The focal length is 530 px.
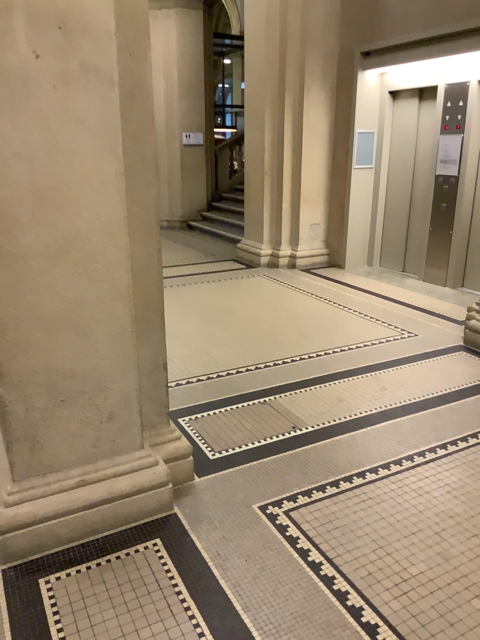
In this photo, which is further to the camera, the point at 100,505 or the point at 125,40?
the point at 100,505

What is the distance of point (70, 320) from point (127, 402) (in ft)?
1.49

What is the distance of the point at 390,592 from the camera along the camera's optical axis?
76.3 inches

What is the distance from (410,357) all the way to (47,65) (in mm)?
3273

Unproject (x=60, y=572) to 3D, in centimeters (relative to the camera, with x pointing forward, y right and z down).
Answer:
(205, -69, 100)

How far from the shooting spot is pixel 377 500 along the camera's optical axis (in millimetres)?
2449

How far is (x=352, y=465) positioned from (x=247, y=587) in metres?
0.97

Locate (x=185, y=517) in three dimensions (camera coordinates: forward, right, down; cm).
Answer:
(232, -24, 89)

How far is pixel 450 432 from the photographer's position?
3004 millimetres

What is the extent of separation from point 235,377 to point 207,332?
96cm

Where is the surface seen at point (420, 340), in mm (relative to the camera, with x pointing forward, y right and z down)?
(4473, 1523, 228)

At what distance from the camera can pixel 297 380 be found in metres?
3.74

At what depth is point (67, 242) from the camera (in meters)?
1.98

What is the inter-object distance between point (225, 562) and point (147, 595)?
0.32 metres

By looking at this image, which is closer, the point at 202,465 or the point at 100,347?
the point at 100,347

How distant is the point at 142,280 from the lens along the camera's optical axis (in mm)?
2279

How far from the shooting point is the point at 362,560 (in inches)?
82.4

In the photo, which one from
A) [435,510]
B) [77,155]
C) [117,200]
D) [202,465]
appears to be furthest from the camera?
[202,465]

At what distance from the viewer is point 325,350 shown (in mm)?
4285

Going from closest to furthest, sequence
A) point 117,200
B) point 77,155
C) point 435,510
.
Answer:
point 77,155 < point 117,200 < point 435,510

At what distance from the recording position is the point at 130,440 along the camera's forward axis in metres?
2.33

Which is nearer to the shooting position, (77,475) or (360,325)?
(77,475)

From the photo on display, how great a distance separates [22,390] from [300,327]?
10.0ft
